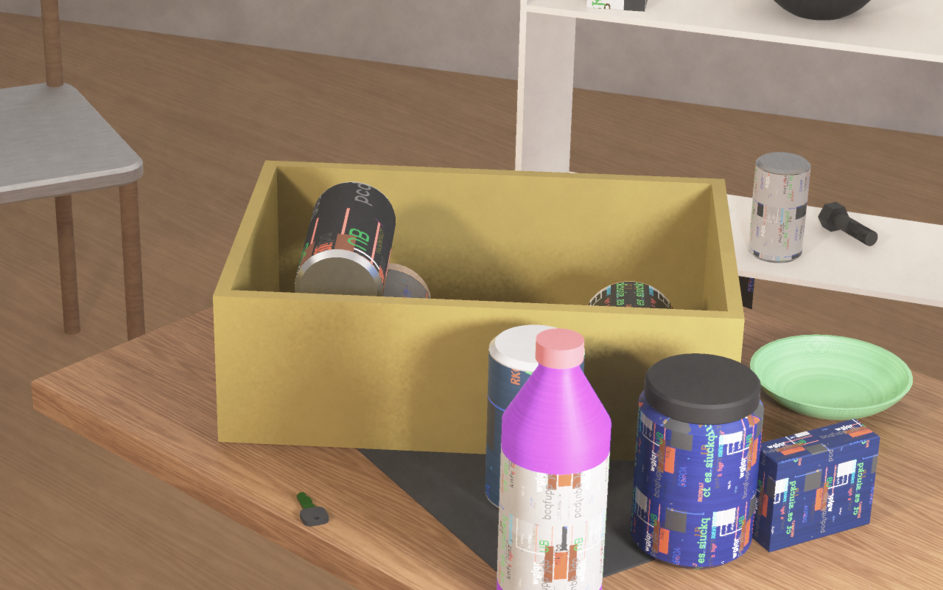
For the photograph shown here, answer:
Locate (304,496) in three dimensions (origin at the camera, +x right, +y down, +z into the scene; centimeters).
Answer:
(-11.8, 14.3, 147.0)

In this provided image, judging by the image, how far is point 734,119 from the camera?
4.677m

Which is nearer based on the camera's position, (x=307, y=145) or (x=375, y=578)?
(x=375, y=578)

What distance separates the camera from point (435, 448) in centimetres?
153.2

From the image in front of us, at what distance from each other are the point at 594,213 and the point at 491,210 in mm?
86

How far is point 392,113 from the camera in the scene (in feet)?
15.292

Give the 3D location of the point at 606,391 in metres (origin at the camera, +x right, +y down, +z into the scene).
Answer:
(0.098, 0.070, 1.504)

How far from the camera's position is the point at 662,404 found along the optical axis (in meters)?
1.356

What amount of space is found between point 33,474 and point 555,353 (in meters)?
2.090

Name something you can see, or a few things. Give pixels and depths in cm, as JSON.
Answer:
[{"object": "can", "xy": [348, 243], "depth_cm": 153.4}, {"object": "bottle", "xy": [553, 475], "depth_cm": 128.6}]

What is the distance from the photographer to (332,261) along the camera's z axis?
4.998ft

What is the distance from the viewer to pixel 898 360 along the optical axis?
64.14 inches

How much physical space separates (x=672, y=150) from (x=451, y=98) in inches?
22.21

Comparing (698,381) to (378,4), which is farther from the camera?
(378,4)

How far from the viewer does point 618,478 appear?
150.5cm

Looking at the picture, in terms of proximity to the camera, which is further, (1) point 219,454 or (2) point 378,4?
(2) point 378,4

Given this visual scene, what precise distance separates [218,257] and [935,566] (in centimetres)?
267.6

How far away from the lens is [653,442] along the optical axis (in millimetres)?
1369
